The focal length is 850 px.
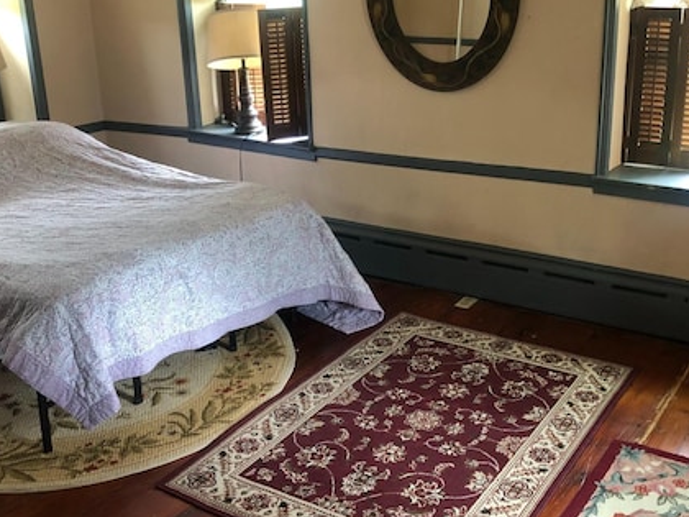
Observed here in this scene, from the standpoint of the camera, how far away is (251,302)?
3.66 metres

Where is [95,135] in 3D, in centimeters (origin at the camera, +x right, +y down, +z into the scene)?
(-161, -80, 559)

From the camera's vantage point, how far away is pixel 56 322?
2.98m

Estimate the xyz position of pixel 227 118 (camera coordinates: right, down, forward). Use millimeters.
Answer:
(-731, -872, 5351)

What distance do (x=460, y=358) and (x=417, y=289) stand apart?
2.80 feet

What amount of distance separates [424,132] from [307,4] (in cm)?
94

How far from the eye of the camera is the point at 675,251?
12.4 feet

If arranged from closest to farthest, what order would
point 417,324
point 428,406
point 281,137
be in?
1. point 428,406
2. point 417,324
3. point 281,137

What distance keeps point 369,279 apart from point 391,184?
562 millimetres

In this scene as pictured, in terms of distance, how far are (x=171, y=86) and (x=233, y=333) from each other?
6.53 ft

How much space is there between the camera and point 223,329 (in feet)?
11.6

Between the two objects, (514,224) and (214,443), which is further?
(514,224)

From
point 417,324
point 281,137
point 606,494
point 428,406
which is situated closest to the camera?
point 606,494

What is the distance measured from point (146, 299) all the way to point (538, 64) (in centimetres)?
205

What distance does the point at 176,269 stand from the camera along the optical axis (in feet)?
11.0

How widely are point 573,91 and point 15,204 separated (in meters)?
2.63

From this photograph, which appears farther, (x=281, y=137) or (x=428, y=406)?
(x=281, y=137)

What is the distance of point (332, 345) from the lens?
3.94m

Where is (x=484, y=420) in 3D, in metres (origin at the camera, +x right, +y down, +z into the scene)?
(0.54, 0.62, 3.26)

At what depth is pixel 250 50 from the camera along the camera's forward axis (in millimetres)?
4747

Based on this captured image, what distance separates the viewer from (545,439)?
3.13 m

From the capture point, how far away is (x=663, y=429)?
10.4 ft

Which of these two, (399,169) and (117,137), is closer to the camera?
(399,169)
